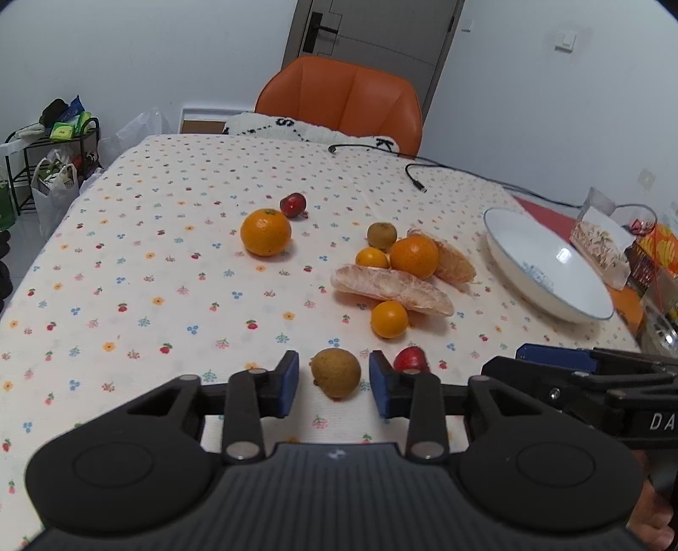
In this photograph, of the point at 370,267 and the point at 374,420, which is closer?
the point at 374,420

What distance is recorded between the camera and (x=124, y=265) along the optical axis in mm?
202

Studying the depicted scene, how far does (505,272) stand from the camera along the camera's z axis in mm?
299

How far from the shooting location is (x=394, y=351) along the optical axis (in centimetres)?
20.8

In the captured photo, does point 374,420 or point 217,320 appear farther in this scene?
point 217,320

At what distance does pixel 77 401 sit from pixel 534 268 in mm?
469

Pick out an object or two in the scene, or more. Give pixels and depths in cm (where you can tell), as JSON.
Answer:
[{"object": "black cable", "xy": [417, 182]}, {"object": "orange chair", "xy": [343, 102], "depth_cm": 84.0}, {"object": "red fruit", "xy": [410, 358], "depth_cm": 17.8}, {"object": "brown kiwi-like fruit", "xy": [336, 373], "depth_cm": 16.2}, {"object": "metal bowl", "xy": [659, 335]}]

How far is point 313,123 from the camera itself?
33.66 inches

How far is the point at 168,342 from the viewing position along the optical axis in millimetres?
168

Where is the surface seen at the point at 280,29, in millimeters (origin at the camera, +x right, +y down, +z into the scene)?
(-285, -1290, 1201)

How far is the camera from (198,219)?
0.875 feet

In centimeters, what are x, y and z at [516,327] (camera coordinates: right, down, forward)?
(16.9, 4.1, 26.0)

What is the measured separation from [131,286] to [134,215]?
0.10 metres

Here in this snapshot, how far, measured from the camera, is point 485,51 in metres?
1.13

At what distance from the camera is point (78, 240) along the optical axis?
8.05 inches

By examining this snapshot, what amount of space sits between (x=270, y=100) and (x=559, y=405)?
920mm

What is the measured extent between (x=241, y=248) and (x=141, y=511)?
0.751ft

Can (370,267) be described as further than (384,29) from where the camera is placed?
No
